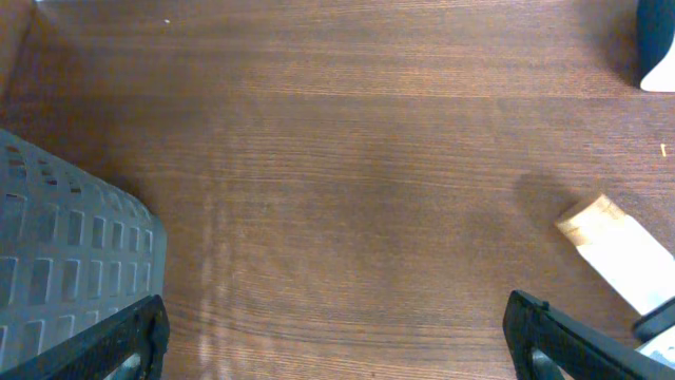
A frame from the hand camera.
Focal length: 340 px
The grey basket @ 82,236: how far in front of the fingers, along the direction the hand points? ~13.4 cm.
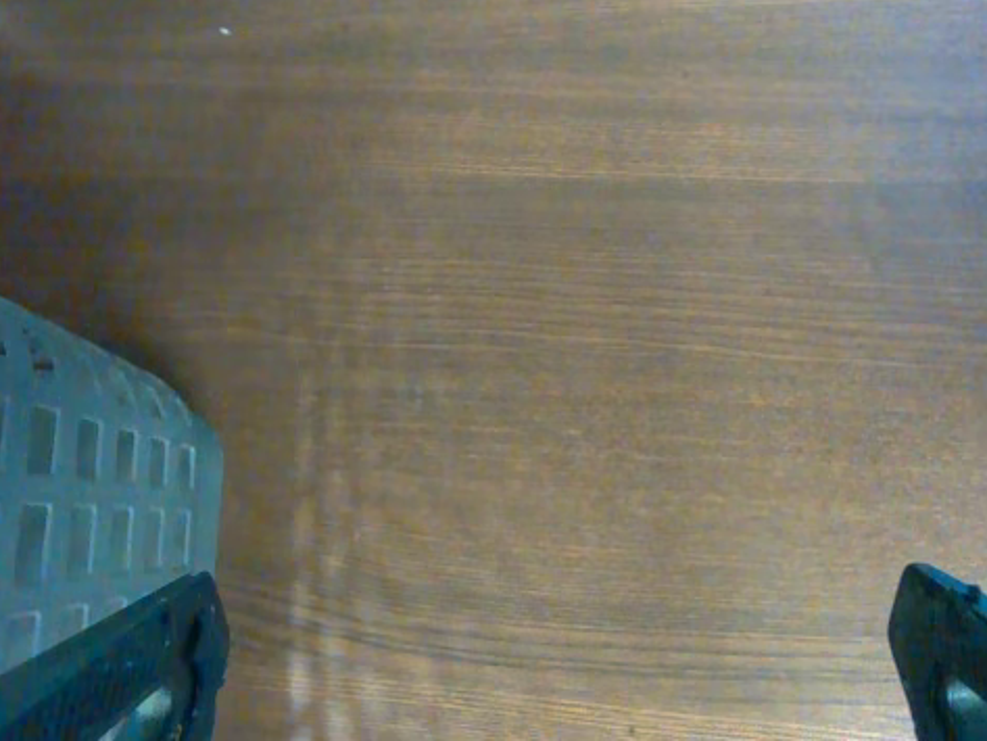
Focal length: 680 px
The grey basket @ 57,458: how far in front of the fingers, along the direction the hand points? ~13.3 cm.
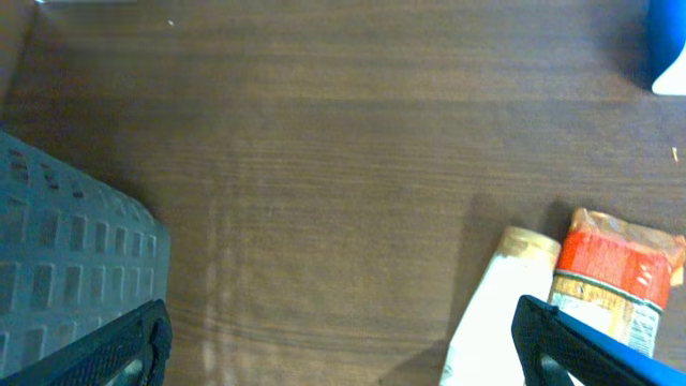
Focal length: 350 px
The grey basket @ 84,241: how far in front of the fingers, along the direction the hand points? ~13.2 cm.
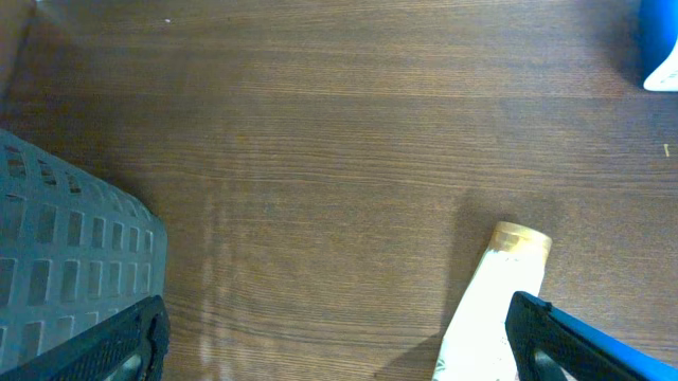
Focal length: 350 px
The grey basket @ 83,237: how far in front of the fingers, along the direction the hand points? ~13.3 cm.
